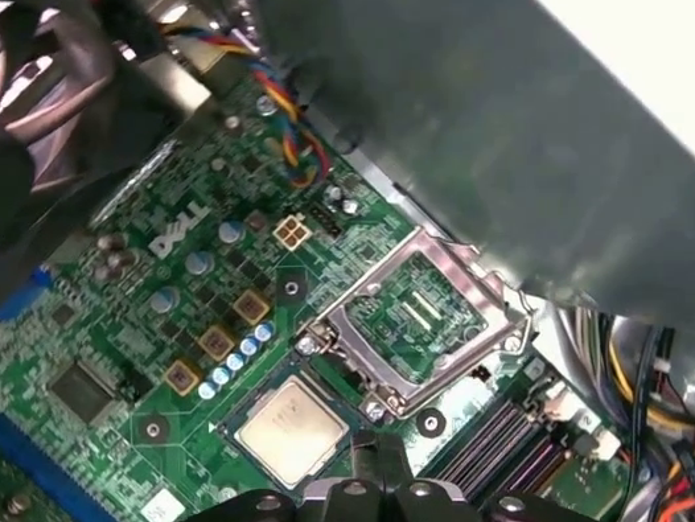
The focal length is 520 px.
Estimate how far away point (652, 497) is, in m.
0.209
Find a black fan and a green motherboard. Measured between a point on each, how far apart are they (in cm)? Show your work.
Black fan: pixel (19, 176), depth ≈ 10.9 cm
Green motherboard: pixel (153, 372), depth ≈ 19.8 cm
Gap across the image ≈ 6.3 cm
Depth gap = 19.8 - 10.9 = 8.9 cm
Total distance = √(gap across the image² + depth gap²) = √(6.3² + 8.9²) = 10.9 cm
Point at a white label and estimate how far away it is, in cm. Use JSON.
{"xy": [165, 509], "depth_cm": 19.7}
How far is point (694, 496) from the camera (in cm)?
16.7
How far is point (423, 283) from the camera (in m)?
0.203
